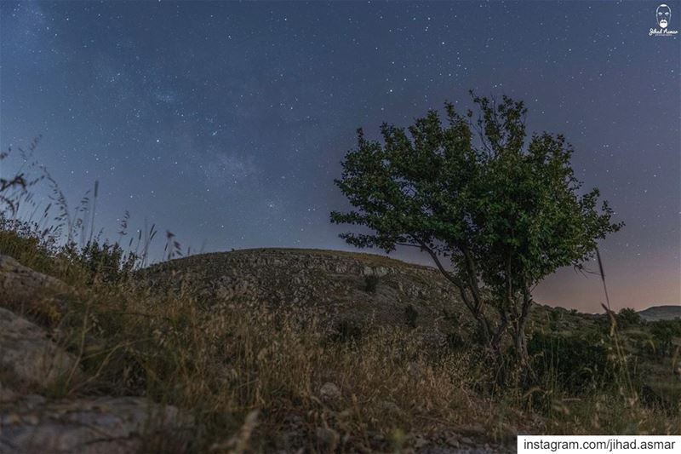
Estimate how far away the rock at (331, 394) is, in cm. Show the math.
Edges: (319, 392), (341, 392)
Physical span: about 24.4 cm
Apparent span = 341 - 319 = 22 px
Focal length: about 460 px
Depth = focal length * physical span / apparent span = 460 * 24.4 / 22 = 510.2 cm
